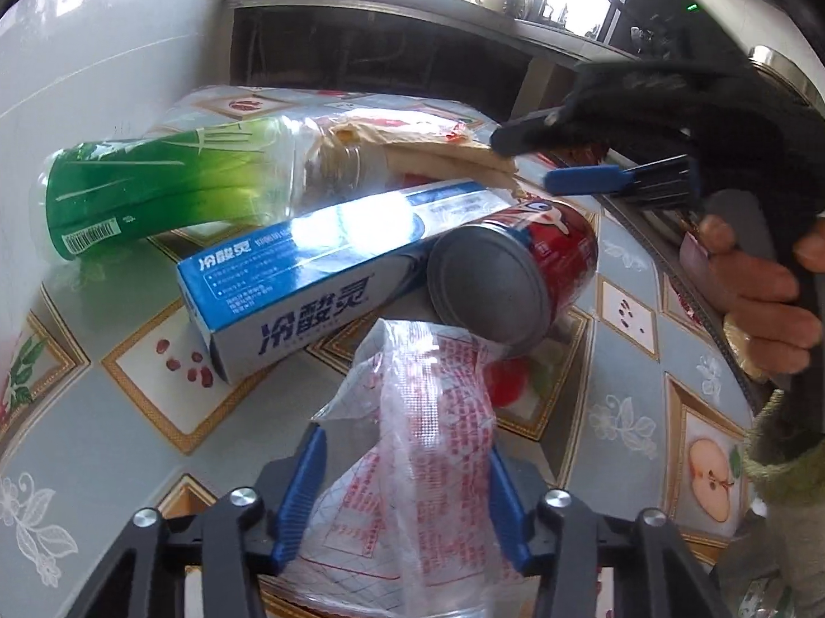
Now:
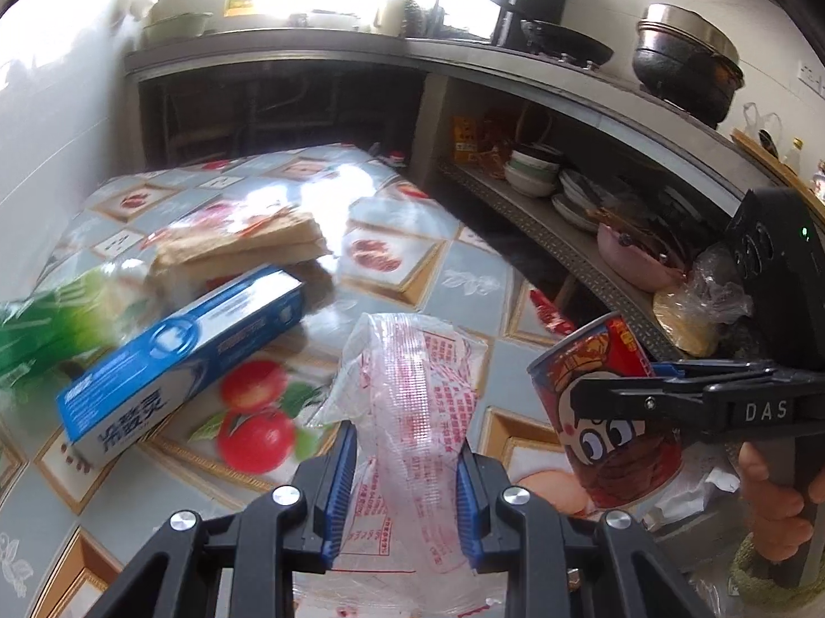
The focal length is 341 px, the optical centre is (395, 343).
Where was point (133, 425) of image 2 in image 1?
[315, 321]
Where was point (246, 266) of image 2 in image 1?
[450, 173]
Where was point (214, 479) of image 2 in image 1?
hidden
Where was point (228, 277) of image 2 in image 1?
[432, 178]
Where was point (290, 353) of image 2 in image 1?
hidden
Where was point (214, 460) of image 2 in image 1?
hidden
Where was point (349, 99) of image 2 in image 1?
[444, 67]
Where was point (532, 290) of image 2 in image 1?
[669, 279]
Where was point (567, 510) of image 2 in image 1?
[719, 477]
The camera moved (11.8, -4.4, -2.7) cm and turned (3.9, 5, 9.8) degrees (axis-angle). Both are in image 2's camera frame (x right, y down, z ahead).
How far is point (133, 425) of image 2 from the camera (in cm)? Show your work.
Match in image 1: (315, 321)
Lens distortion: too large to triangulate
Depth by eye ≈ 16.1 cm
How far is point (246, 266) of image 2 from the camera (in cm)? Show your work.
Match in image 1: (450, 173)
Lens distortion: too large to triangulate
Depth by eye ≈ 24.8 cm
